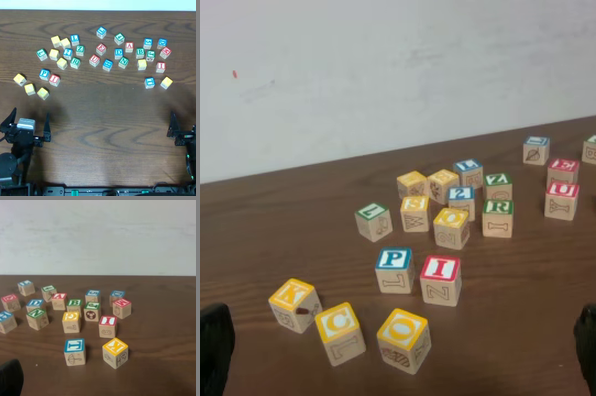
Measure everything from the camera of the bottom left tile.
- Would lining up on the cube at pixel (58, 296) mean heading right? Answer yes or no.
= no
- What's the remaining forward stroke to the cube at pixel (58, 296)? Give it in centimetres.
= 33.8
